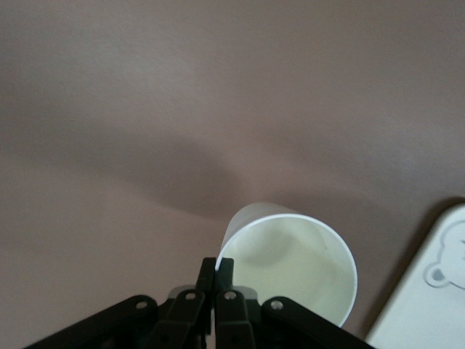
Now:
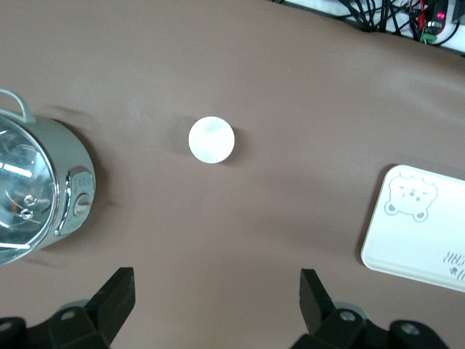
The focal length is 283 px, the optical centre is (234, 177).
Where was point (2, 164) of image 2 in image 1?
out of view
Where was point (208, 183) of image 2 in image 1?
[105, 191]
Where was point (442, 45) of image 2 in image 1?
out of view
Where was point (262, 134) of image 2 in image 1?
[210, 112]
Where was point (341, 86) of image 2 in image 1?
[387, 25]
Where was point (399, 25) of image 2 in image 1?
out of view
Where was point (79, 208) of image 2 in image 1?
out of view
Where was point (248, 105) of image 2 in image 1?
[185, 47]
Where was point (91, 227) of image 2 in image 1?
out of view
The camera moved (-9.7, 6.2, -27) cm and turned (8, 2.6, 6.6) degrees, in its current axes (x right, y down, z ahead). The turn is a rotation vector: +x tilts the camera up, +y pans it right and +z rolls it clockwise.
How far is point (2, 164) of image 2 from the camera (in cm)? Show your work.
In image 1: out of view, so can't triangulate
Depth by eye ≈ 50.0 cm
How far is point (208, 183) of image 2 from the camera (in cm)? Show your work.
In image 1: (105, 191)
Lens distortion: small
Corrected for the turn = (105, 191) rotated by (-8, -2.6, -6.6) degrees = (91, 248)
Shift in x = 91 - 208 = -117 px
Pixels from centre = 91 - 234 = -143 px
Depth = (focal length · move right - pixels from centre · move ahead) / shift = (283 · (-9.7) - (-143) · (-27)) / (-117) = (-2745.1 - 3861) / (-117) = -6606.1 / (-117) = 56.5 cm
